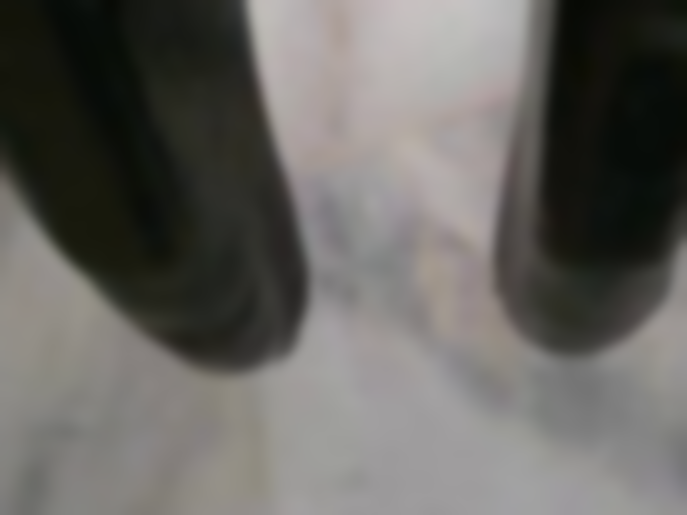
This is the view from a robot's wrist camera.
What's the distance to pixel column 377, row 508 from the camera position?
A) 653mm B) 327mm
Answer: A) 653mm
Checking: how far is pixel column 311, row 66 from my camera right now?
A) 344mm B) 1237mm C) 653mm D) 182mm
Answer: C) 653mm
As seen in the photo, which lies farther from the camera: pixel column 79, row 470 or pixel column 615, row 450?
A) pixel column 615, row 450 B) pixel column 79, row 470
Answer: B) pixel column 79, row 470
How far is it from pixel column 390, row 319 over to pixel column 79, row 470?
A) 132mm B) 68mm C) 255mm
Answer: C) 255mm
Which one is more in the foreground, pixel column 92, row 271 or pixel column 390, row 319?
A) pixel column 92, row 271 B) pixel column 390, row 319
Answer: A) pixel column 92, row 271
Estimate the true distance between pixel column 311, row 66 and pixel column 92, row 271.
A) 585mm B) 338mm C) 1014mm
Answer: A) 585mm
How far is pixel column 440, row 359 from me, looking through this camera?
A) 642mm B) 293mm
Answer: A) 642mm
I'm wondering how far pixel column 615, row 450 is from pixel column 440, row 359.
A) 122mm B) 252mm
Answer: A) 122mm
